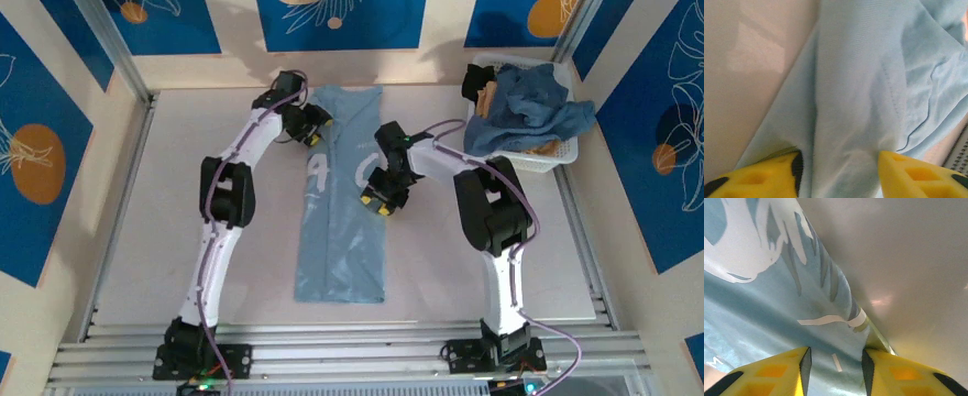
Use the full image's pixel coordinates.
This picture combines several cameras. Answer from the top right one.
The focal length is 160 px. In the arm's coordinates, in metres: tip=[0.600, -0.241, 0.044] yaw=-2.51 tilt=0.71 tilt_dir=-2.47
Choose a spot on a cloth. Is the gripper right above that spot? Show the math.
Cloth: at (860, 82)
Where the gripper would land: (839, 159)
Gap right in the picture: about 0.015 m
Gap up in the picture: about 0.043 m
Picture right, in the arm's axes = (cos(yaw), sin(yaw)) = (cos(-2.51), sin(-2.51)) = (-0.807, -0.590)
Picture up, in the arm's axes = (-sin(yaw), cos(yaw)) = (0.590, -0.807)
Move = gap right * picture right + gap up * picture up = 0.015 * (-0.807, -0.590) + 0.043 * (0.590, -0.807) = (0.013, -0.044) m
Target = tip + move = (0.600, -0.241) + (0.013, -0.044) = (0.613, -0.285) m
Distance to move = sqrt(0.013^2 + (-0.044)^2) = 0.046 m
Lined up (within 0.02 m)? 0.046 >= 0.02, so no
